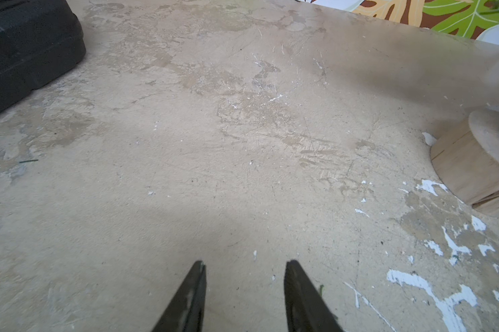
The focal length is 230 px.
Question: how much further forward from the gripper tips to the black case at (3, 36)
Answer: Approx. 143 mm

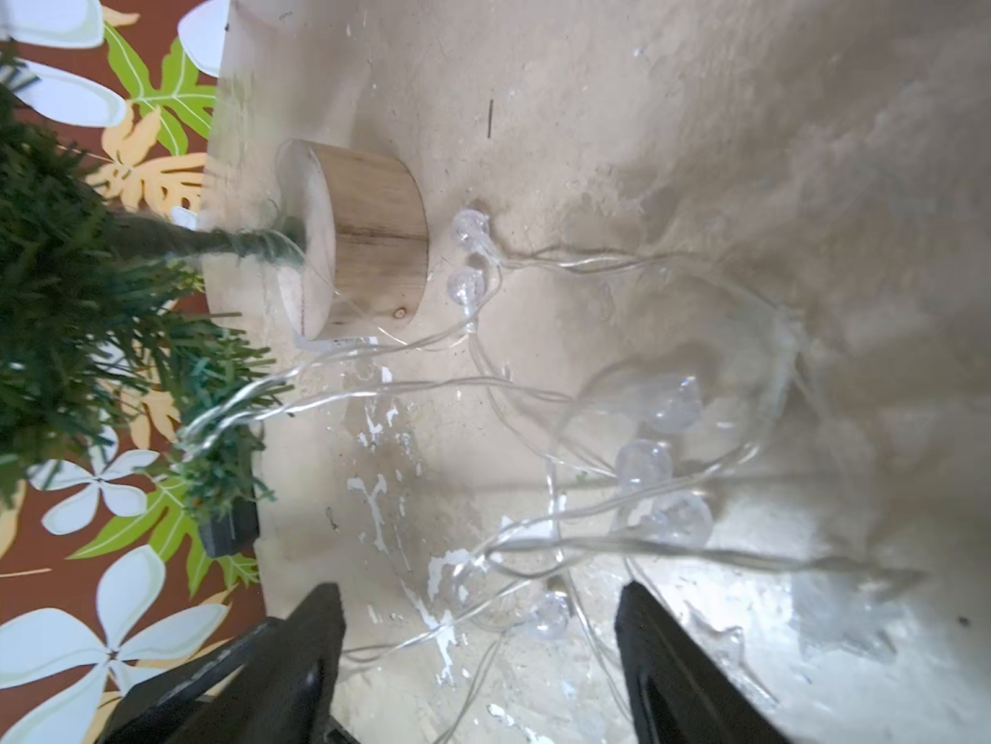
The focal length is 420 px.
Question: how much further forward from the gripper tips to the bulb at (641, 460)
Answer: Approx. 51 mm

